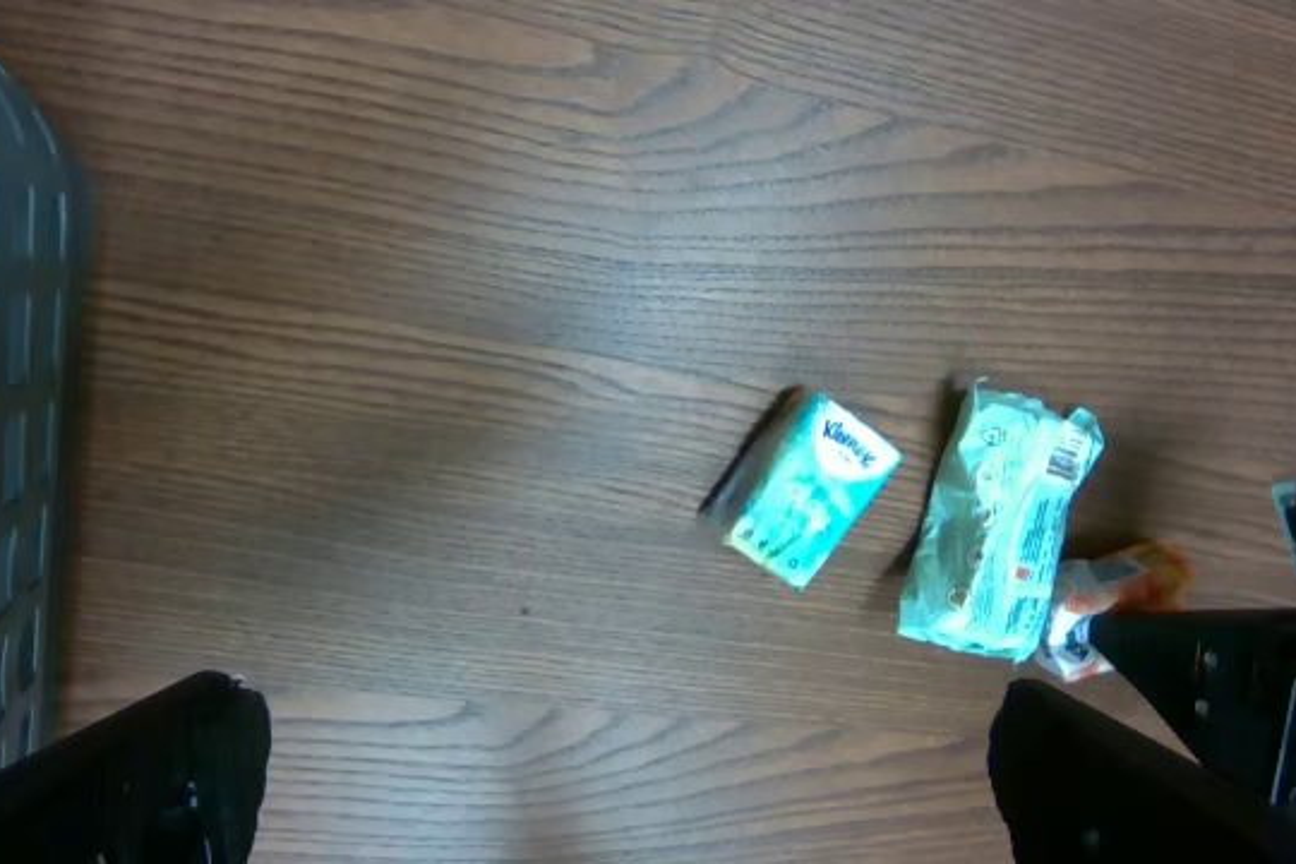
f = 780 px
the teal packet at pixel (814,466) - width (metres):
0.072
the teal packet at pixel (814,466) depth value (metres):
0.324
